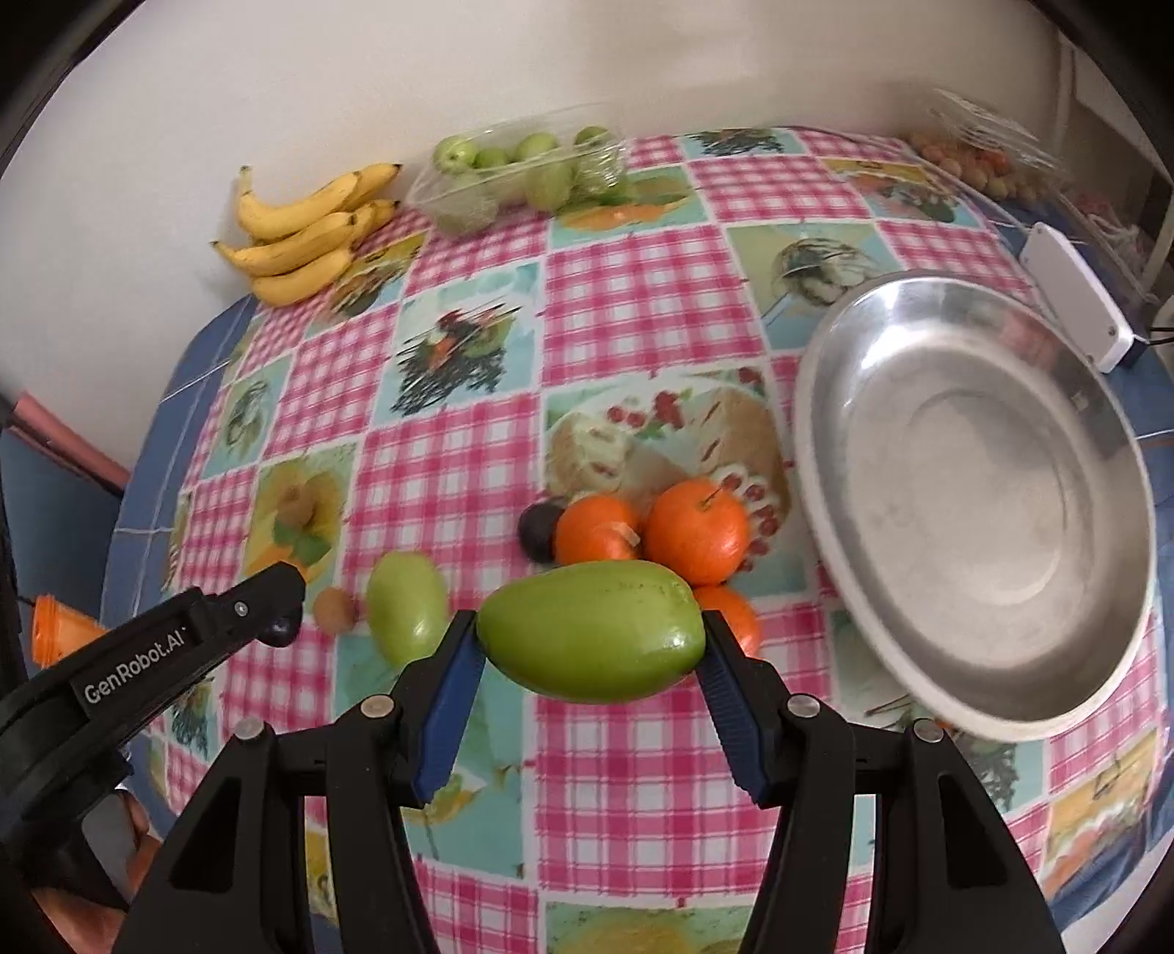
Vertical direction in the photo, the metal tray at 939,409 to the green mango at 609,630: down.
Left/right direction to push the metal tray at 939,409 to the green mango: left.
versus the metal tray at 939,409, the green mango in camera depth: closer
